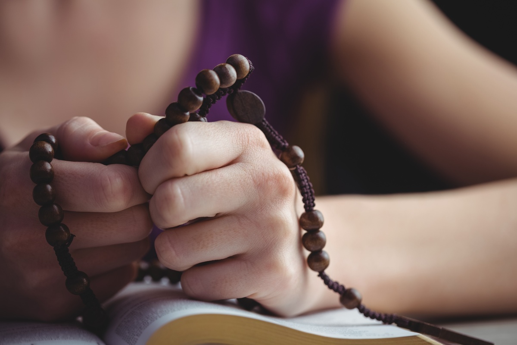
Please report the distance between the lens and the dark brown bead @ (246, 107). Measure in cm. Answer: 20.4 centimeters.
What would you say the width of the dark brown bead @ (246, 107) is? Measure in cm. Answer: 1.5 centimeters.
